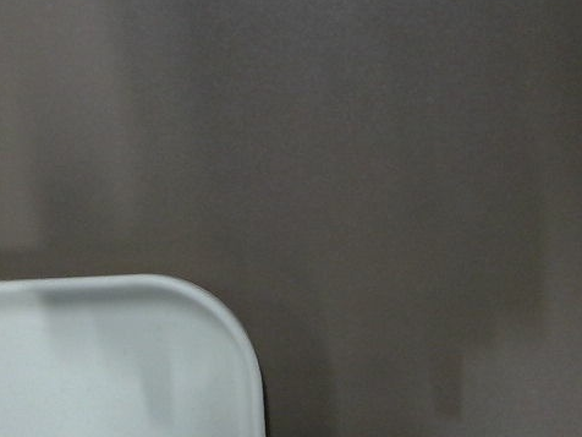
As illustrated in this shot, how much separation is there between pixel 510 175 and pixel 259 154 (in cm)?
7.4

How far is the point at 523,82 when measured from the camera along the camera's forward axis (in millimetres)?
163

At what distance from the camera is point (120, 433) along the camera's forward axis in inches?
7.15

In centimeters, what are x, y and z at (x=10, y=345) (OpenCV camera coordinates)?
(-9.1, 4.1, 18.2)

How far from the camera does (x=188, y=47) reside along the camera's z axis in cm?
16.9

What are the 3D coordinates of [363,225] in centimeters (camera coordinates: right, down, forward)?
(2.2, 0.2, 17.2)

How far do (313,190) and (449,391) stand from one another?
2.91 inches

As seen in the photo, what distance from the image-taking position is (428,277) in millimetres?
172

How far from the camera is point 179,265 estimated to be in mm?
178

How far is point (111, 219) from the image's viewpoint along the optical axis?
0.178 metres

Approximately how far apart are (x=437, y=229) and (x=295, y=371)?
0.062 metres

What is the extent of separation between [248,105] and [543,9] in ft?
0.290

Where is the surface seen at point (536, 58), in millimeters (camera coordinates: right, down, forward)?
(70, -46, 162)

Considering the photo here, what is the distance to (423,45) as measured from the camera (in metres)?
0.164

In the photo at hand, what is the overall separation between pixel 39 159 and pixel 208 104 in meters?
0.058

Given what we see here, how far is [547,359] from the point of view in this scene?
173 millimetres

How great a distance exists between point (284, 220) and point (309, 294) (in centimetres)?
2.4

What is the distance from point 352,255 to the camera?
0.568 feet
